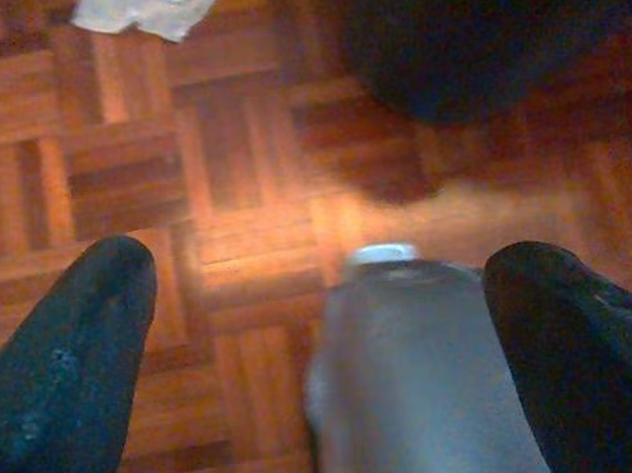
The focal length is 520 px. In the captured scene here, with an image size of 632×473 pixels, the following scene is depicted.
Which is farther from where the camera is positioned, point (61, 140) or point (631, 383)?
point (61, 140)

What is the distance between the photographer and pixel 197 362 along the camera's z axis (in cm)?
58.5

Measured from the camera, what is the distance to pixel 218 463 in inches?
22.40

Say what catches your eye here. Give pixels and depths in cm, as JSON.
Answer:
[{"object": "parquet floor", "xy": [26, 125], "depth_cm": 61.5}]

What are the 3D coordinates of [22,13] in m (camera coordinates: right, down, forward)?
(-0.370, -0.282, 0.634)

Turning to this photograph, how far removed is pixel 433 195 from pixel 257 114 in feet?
0.754

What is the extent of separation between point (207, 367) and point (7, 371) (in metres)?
0.548

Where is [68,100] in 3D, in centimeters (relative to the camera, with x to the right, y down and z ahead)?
(-30.3, -16.7, 62.0)

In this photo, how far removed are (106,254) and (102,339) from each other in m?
0.023

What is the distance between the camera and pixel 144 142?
616 millimetres

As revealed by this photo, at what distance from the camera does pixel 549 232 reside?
620 millimetres

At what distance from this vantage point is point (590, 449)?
7.4cm

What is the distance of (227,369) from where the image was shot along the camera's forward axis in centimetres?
58.4

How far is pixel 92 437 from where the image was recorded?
0.212ft

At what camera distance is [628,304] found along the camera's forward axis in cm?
7.5

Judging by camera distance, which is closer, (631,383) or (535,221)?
(631,383)

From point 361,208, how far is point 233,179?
6.11 inches
